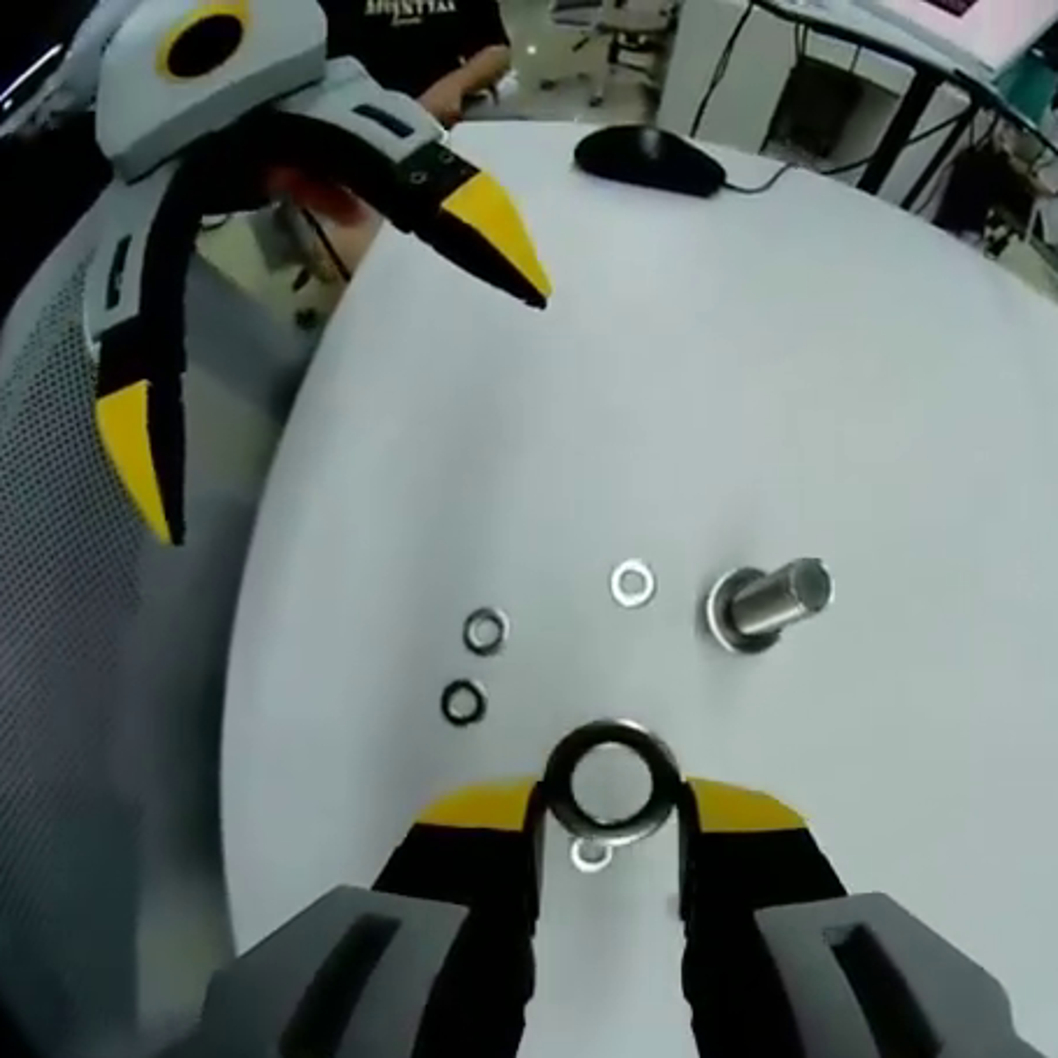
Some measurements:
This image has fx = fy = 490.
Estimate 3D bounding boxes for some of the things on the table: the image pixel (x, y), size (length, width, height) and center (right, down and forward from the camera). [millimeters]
1. metal bolt: [747, 610], [31, 28, 66], [81, 26, 162] mm

